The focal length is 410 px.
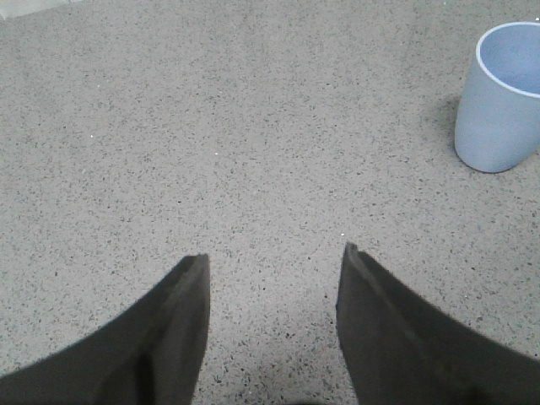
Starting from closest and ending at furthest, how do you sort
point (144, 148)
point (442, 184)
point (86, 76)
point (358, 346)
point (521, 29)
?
point (358, 346) → point (521, 29) → point (442, 184) → point (144, 148) → point (86, 76)

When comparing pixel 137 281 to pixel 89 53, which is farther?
pixel 89 53

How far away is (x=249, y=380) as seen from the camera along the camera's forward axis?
0.291 m

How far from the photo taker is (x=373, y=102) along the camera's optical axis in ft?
1.384

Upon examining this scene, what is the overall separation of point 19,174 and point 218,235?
0.218 m

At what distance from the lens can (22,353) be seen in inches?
12.41

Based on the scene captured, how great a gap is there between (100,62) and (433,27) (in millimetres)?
390

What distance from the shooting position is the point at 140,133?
42.8cm

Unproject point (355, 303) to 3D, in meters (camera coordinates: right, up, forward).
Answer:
(0.022, -0.031, 0.106)

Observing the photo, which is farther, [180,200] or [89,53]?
[89,53]

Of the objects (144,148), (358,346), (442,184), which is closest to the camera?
(358,346)

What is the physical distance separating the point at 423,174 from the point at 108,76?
36.2 centimetres

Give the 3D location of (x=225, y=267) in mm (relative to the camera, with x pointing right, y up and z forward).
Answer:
(-37, -69, 338)

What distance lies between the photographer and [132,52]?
0.501 metres

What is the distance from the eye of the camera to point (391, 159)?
14.99 inches

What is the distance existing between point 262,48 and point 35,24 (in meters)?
0.315

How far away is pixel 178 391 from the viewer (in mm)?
92

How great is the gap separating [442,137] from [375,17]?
19.1cm

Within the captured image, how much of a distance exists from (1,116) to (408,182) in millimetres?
438

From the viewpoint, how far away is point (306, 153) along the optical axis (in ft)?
1.296

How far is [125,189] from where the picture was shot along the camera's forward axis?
1.283 feet

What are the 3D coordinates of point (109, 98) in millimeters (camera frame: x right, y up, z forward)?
(-179, 95, 461)

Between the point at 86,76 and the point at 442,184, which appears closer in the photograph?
the point at 442,184
